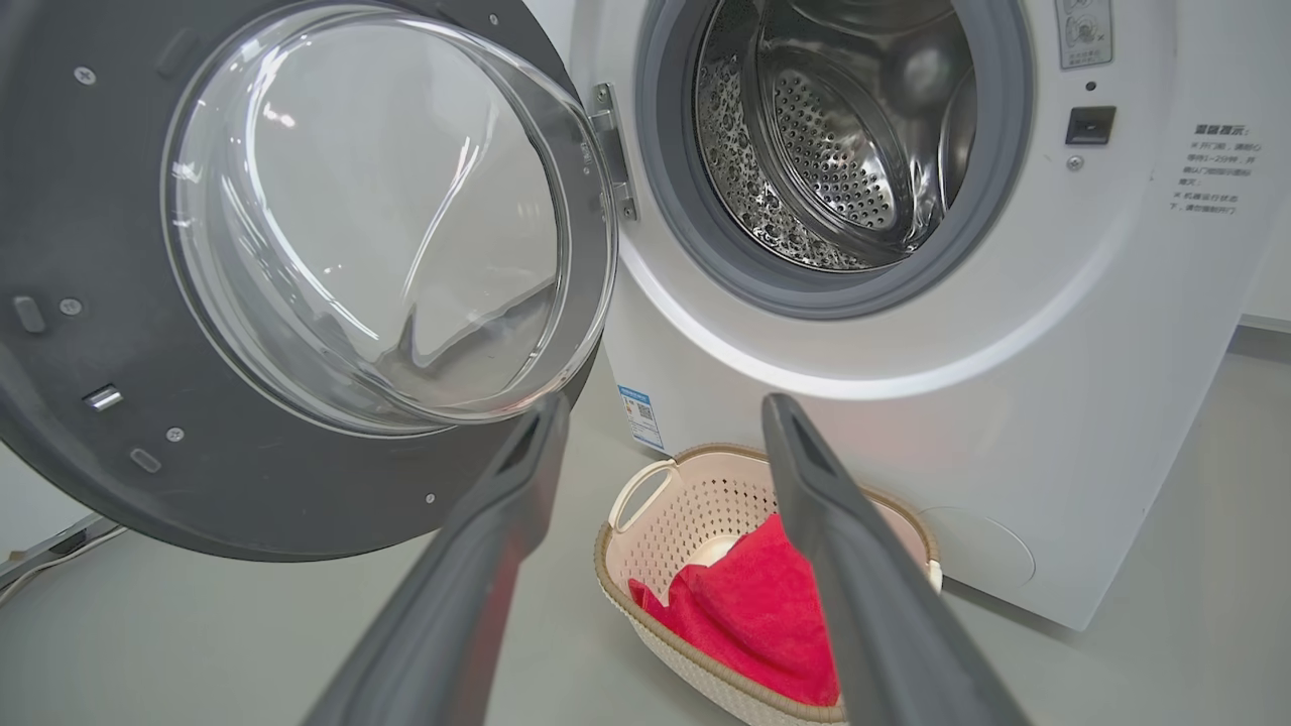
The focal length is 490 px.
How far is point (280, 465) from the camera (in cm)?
29.9
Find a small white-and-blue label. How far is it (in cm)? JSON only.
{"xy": [642, 415], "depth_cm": 75.0}
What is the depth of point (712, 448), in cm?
57.5
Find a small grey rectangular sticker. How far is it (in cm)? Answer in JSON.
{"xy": [1084, 30], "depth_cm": 25.3}
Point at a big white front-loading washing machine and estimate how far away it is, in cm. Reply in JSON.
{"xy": [1008, 453], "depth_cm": 39.8}
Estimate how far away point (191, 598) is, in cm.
74.8
